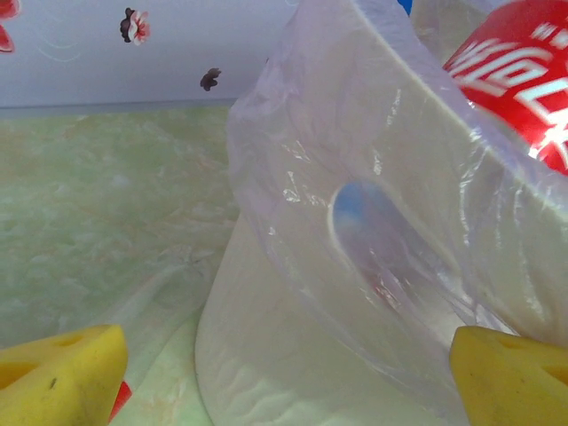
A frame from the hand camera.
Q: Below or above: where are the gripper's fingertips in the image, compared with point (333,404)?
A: above
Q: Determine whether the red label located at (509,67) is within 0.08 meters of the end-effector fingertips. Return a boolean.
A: false
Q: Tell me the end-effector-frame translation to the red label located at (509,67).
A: 0.069 meters to the right, then 0.059 meters up, then 0.050 meters forward
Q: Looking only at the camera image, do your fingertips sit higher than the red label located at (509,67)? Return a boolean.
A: false
